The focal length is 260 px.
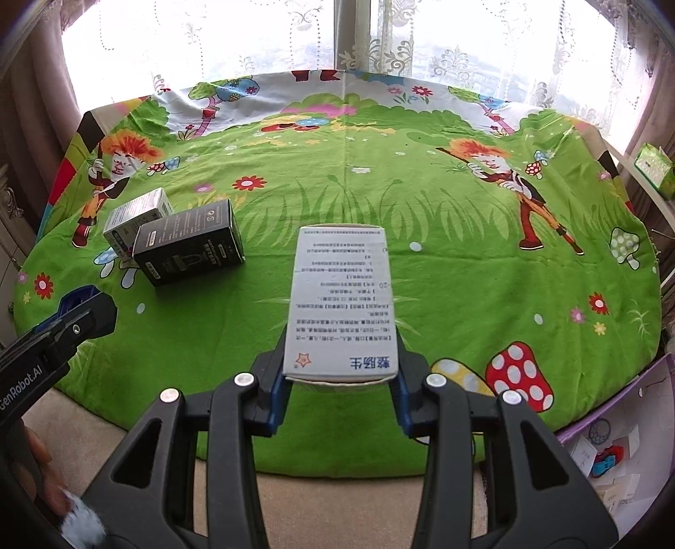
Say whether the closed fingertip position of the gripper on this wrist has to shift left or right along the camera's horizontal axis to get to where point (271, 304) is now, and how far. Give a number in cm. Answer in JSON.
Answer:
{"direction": "left", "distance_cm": 4.9}

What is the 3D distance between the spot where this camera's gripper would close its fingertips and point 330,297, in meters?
0.041

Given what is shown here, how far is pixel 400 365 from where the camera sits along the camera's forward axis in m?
0.086

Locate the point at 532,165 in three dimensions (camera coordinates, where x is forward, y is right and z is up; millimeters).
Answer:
(323, 316, 160)

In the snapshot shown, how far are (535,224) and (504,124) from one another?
0.311m

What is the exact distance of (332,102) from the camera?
44.7cm

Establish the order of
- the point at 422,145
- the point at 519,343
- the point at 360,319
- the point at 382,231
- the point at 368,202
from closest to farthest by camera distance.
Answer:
the point at 360,319, the point at 382,231, the point at 519,343, the point at 368,202, the point at 422,145

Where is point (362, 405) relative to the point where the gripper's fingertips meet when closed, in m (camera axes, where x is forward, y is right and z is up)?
(0.001, 0.010, -0.044)

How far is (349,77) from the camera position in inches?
18.03

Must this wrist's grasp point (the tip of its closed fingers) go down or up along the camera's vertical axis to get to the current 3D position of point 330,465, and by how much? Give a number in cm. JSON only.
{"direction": "down", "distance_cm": 7.2}

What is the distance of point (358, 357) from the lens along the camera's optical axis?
0.273 ft

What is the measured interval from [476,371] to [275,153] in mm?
326

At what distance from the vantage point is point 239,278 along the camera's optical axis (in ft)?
0.608

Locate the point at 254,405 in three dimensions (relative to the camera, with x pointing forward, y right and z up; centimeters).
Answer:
(7.0, -2.8, -4.6)

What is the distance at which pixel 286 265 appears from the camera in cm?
19.4

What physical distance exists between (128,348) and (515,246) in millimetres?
344

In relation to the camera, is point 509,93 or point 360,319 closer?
point 360,319

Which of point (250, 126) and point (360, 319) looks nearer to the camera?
point (360, 319)

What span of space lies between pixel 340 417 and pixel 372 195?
0.656ft

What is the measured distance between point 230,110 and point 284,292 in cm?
45.7

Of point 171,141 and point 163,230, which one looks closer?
point 163,230

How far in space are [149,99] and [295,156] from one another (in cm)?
39.3

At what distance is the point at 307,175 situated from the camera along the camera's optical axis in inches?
10.84

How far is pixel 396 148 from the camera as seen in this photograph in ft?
1.081

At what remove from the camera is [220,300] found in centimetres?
17.2

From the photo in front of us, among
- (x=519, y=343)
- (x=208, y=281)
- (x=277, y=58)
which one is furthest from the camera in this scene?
(x=277, y=58)

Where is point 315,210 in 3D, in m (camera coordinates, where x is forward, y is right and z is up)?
(0.235, -0.024, 0.047)
